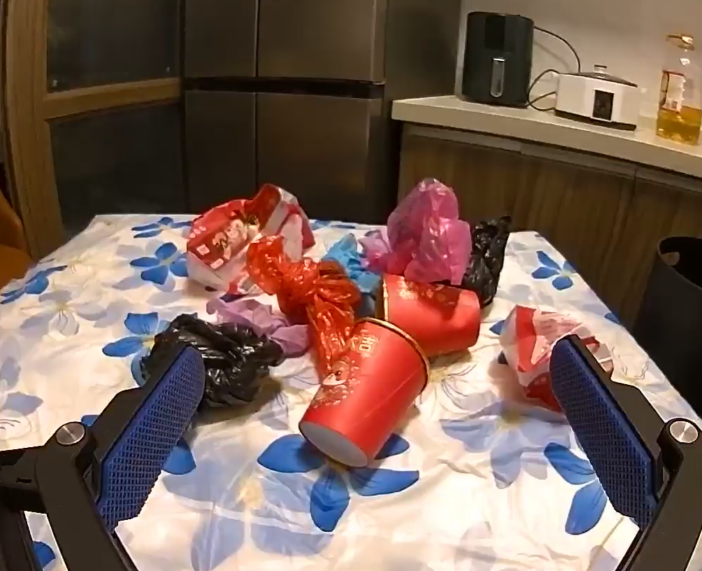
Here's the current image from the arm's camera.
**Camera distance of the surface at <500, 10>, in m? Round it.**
I'd estimate 1.23 m.

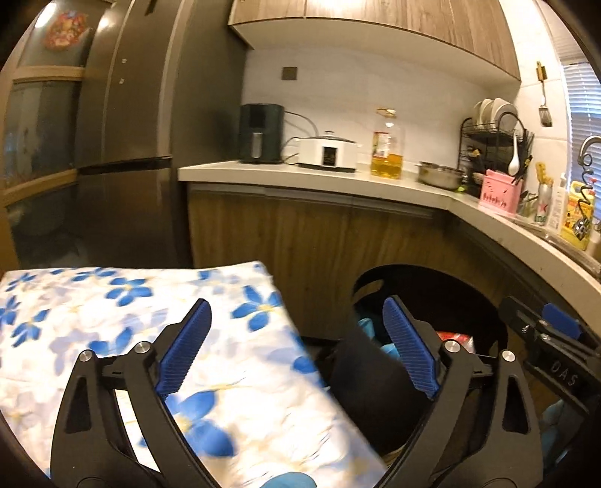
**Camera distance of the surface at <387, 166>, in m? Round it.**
I'd estimate 0.96 m.

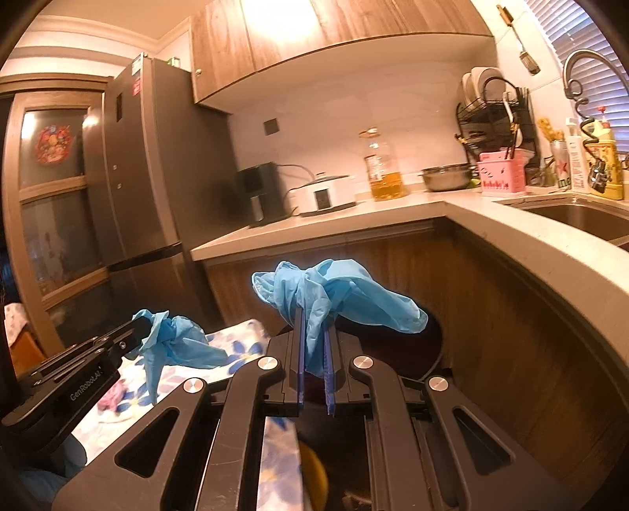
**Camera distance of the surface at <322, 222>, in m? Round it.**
I'd estimate 0.78 m.

